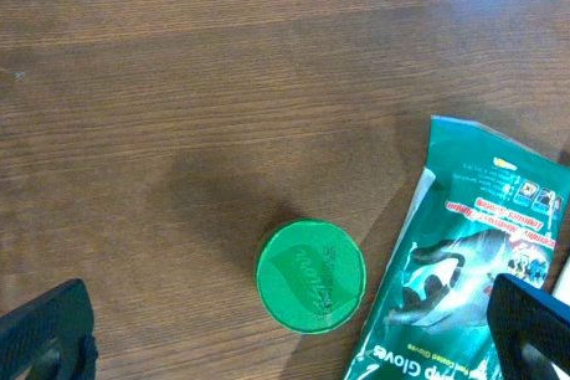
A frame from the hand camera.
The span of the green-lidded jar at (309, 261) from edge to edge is 6.6 cm.
